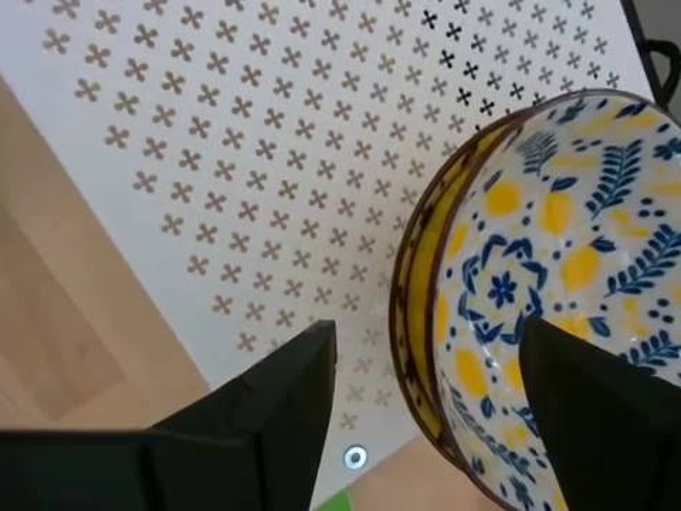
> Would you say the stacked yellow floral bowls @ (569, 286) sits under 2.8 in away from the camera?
nope
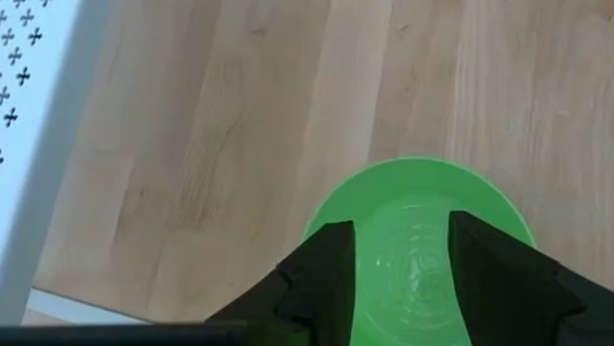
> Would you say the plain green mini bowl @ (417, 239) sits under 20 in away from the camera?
yep
